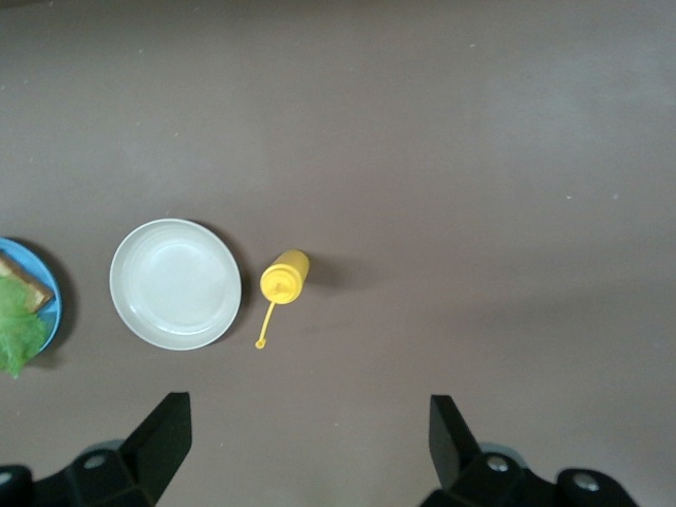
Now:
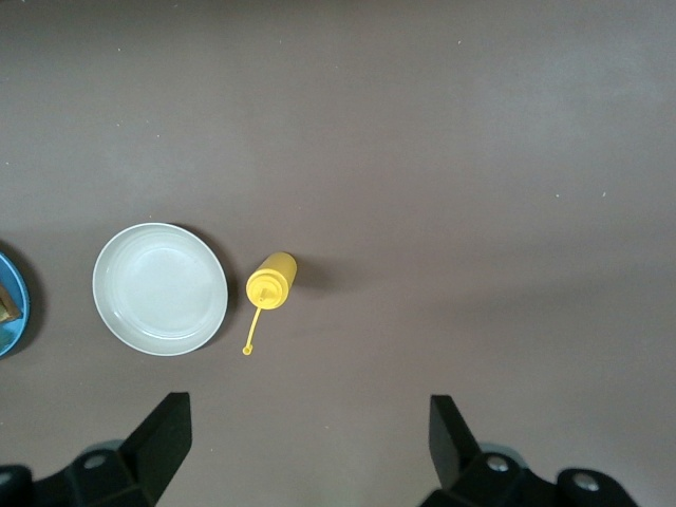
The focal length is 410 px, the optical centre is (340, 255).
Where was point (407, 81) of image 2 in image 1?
[420, 83]
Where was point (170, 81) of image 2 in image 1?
[189, 82]
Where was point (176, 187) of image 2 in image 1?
[193, 185]
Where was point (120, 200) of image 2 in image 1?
[139, 196]
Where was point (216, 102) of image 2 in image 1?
[233, 103]
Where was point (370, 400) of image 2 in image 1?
[379, 398]
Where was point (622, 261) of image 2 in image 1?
[633, 263]
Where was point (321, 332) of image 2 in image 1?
[332, 329]
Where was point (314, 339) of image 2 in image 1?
[325, 336]
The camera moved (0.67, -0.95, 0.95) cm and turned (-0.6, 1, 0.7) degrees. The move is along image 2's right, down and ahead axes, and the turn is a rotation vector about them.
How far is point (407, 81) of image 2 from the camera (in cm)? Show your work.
In image 1: (420, 83)
Lens distortion: small
Corrected for the turn = (420, 83) rotated by (0.6, -1, -0.7) degrees = (411, 78)
Parallax in x = 411 - 407 = 4 px, too small to triangulate
Estimated depth: about 55.0 cm
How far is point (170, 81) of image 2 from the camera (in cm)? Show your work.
In image 1: (189, 82)
Lens distortion: small
Corrected for the turn = (189, 82) rotated by (0.6, -1, -0.7) degrees = (178, 78)
Parallax in x = 178 - 170 = 8 px, too small to triangulate
Estimated depth: about 55.8 cm
